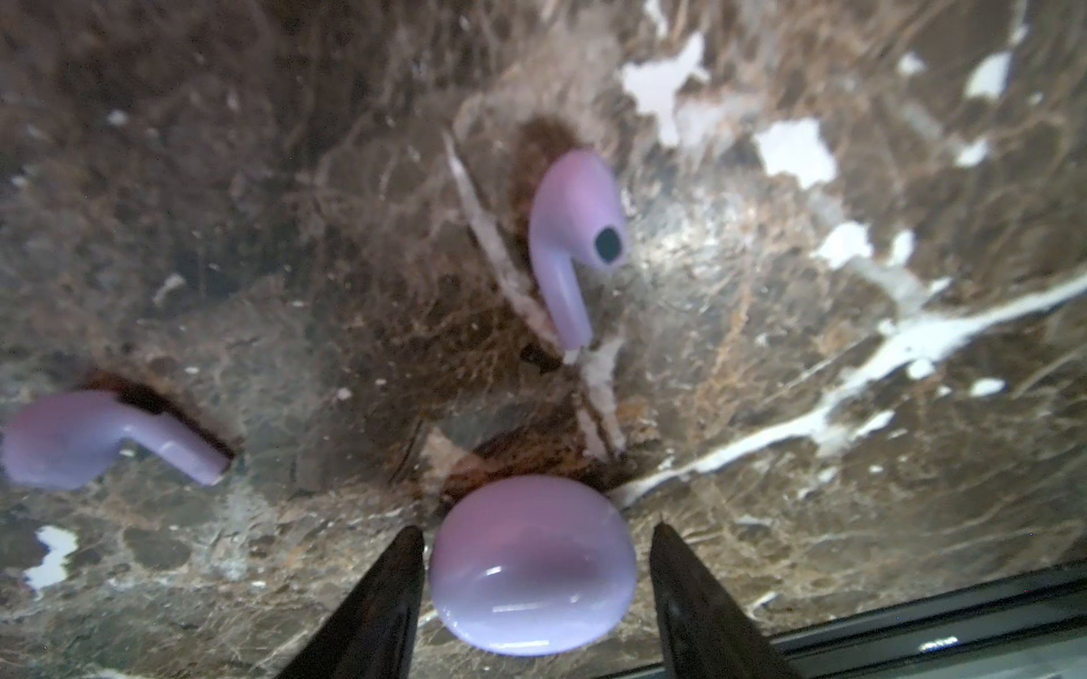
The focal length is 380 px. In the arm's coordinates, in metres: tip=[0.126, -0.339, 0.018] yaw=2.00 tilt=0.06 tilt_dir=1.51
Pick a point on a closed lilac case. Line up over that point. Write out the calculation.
Closed lilac case: at (533, 564)
Where the gripper would land: (528, 548)
Offset right in the image ≈ 0.000 m
Offset up in the image ≈ 0.012 m (measured parallel to the ground, though from here the point appears below the landing spot)
Image right, in the arm's axes = (cos(yaw), sin(yaw)) = (cos(2.00), sin(2.00)) = (-0.416, 0.909)
Image up, in the arm's axes = (-sin(yaw), cos(yaw)) = (-0.909, -0.416)
Move = offset right · image right + offset up · image up = 0.000 · (-0.416, 0.909) + 0.012 · (-0.909, -0.416) = (-0.011, -0.005) m
Target = tip + move = (0.126, -0.339) + (-0.011, -0.005) = (0.115, -0.344) m
Length of the move = √((-0.011)² + (-0.005)²) = 0.012 m
Lined up before moving (within 0.02 m)? 0.012 < 0.02, so yes
